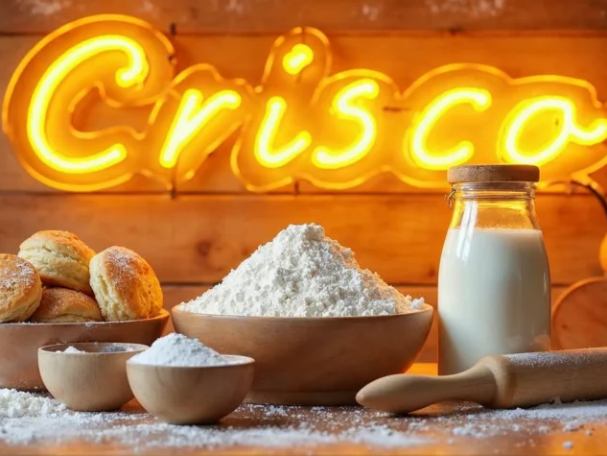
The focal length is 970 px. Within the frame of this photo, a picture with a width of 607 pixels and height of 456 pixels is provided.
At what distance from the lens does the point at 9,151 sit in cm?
204

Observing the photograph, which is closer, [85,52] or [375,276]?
[375,276]

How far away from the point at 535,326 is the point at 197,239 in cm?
93

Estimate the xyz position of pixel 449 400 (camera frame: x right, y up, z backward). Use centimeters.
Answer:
(18, -21, -117)

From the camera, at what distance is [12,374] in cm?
125

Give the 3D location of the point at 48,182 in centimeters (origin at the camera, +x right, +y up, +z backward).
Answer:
(-52, 9, -196)

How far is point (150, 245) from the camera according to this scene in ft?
6.63

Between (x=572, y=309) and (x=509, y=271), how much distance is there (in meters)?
0.66

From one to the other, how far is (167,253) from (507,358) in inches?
40.5

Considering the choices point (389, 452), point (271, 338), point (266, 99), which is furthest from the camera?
point (266, 99)

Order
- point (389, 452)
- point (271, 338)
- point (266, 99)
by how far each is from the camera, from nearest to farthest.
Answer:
point (389, 452) → point (271, 338) → point (266, 99)

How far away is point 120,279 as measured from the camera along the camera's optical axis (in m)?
1.26

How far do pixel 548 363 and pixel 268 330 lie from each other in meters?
0.34

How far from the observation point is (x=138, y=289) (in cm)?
128

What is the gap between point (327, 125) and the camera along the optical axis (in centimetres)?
196

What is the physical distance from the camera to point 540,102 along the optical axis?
76.1 inches

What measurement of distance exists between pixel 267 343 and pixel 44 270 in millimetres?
341

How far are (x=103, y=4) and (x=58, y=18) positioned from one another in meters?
0.10

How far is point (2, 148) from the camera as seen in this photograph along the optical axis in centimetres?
204

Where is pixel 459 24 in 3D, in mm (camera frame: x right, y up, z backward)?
(321, 418, -1993)

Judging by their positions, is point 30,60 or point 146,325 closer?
point 146,325

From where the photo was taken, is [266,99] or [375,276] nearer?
[375,276]

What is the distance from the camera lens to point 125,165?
1.97 m
